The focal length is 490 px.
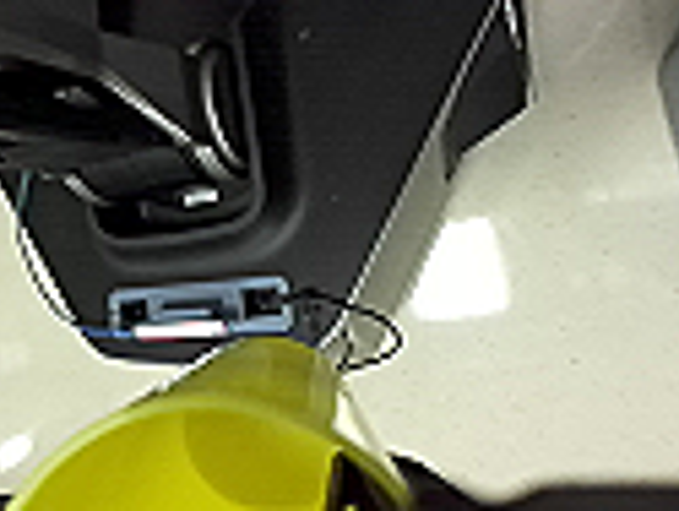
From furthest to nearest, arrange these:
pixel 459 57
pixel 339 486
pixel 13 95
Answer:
1. pixel 459 57
2. pixel 13 95
3. pixel 339 486

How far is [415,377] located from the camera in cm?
78.3

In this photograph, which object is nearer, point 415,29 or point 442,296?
point 415,29

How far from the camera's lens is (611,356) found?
712 millimetres

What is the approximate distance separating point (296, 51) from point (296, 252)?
188 mm

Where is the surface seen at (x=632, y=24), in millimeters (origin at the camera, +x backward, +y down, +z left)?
(-651, -291, -367)

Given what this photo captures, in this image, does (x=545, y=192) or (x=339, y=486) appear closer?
(x=339, y=486)

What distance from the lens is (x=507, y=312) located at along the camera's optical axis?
738 millimetres

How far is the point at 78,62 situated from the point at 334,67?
8.68 inches

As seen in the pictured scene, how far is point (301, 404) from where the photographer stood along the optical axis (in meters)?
0.134

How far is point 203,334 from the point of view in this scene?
467mm

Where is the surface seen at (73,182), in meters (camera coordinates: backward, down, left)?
(-0.456, -0.071, 0.258)

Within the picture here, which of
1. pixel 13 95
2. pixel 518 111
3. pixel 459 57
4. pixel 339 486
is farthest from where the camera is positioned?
pixel 518 111

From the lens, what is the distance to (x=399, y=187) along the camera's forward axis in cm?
43.1

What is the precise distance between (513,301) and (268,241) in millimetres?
425

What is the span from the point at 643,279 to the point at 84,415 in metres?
1.036

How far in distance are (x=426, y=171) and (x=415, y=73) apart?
0.086m

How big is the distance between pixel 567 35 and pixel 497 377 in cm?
48.3

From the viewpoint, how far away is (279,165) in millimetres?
451

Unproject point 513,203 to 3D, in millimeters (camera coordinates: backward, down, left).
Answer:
(-716, -73, -243)

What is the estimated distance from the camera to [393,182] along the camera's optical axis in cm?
43.2

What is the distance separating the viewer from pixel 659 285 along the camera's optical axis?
68.6 cm

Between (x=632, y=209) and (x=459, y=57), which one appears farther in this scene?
(x=632, y=209)
